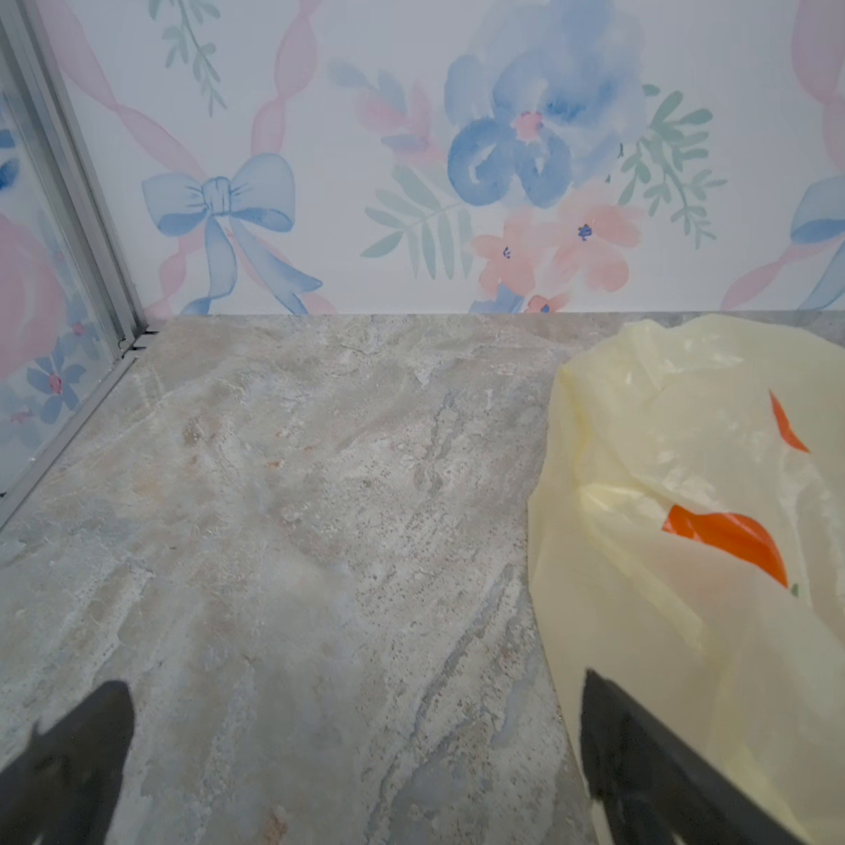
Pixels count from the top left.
fingertips to the green leaf seen at (381, 248), full move in tool frame pls right by 1 inch; up by 1 inch; forward by 16 inches
Need depth of the plastic bag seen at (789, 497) from the camera. 7 inches
Can you see if the plastic bag is left of the fingertips? (Y/N) N
What left-right shift would put the TCP in line with the orange-slice emblem seen at (729, 532)? right by 5 inches
Suppose you drive the end effector forward by 6 inches. Would you still come up short of the orange-slice emblem seen at (729, 532)? (Y/N) N
